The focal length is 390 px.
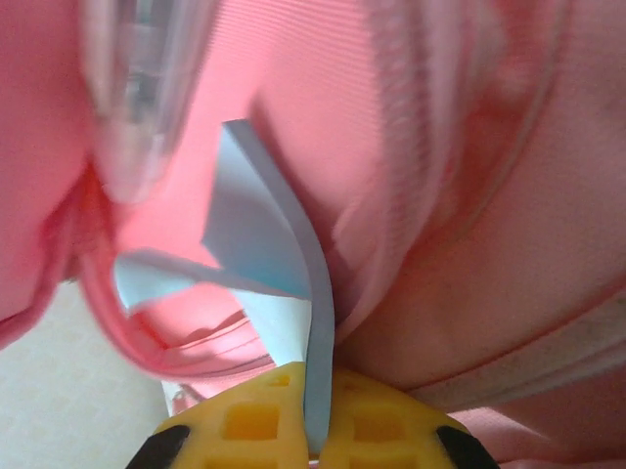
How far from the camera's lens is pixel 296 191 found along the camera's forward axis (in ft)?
0.290

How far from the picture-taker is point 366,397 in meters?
0.074

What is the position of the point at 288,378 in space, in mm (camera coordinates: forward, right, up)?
(82, -5, -30)

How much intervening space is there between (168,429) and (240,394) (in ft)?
0.051

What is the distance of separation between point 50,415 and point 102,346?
0.126 meters

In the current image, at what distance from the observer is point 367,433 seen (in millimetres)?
69

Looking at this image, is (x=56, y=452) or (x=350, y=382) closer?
(x=350, y=382)

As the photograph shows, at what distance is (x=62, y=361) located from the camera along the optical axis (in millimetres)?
653

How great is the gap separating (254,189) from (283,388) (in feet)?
0.146

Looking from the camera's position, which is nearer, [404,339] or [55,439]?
[404,339]

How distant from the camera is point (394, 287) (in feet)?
0.251

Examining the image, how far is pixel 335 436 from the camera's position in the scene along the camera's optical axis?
6.1 cm

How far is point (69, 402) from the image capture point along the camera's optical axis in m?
0.649

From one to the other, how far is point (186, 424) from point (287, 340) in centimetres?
3.3

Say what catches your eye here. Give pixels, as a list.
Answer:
- blue booklet (262,249)

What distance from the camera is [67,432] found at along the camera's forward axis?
25.18 inches

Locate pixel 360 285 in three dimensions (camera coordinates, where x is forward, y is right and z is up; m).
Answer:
(0.080, 0.010, -0.010)
